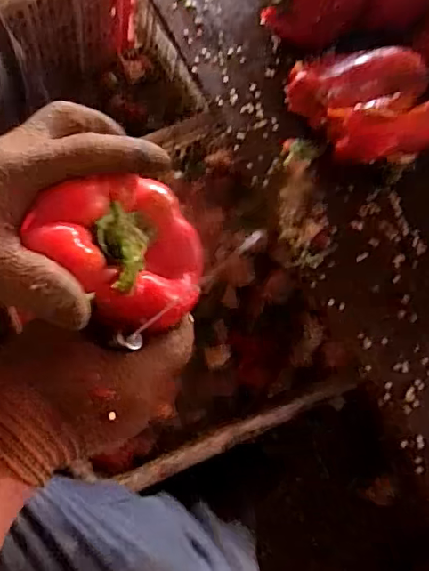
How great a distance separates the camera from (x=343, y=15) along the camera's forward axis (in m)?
0.559

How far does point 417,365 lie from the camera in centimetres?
52.9

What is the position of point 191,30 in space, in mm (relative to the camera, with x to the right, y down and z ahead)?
(-31, -276, 560)

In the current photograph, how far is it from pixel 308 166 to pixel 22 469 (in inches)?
15.91

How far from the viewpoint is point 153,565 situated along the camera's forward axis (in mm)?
360

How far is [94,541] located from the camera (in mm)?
367

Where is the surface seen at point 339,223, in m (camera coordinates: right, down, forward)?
(0.114, -0.062, 0.547)

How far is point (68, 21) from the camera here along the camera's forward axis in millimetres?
770

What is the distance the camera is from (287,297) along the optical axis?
65.0 centimetres

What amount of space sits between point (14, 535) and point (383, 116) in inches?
18.09

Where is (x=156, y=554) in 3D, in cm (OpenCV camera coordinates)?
(-4.6, 19.0, 37.4)

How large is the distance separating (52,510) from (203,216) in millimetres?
379

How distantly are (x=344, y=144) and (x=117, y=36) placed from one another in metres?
0.498

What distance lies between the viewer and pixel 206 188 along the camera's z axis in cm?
65.2

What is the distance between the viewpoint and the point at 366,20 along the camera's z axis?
0.567 metres

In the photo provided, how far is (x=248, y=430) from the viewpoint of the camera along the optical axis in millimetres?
564
